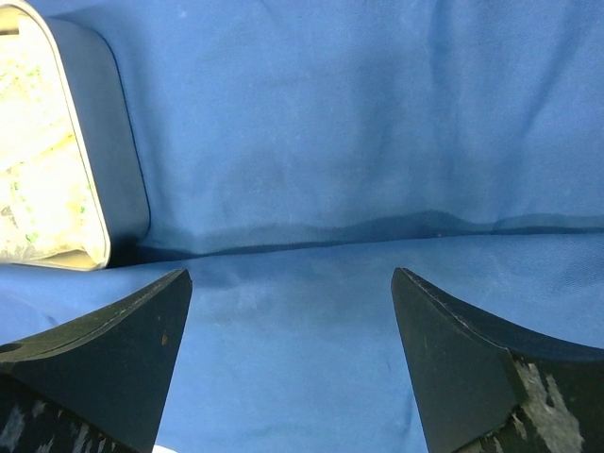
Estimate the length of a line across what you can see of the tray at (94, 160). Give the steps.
Actual size ≈ 14.3 cm
Edges: (74, 25), (74, 268)
Size in pixels = 268 - 25 = 243 px
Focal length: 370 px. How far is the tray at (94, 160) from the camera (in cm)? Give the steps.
Distance = focal length · actual size / size in pixels = 370 · 14.3 / 243 = 21.8 cm
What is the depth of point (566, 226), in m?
0.173
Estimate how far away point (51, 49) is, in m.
0.189
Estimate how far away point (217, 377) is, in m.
0.291
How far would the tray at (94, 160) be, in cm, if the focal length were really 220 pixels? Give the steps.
Distance = focal length · actual size / size in pixels = 220 · 14.3 / 243 = 12.9 cm
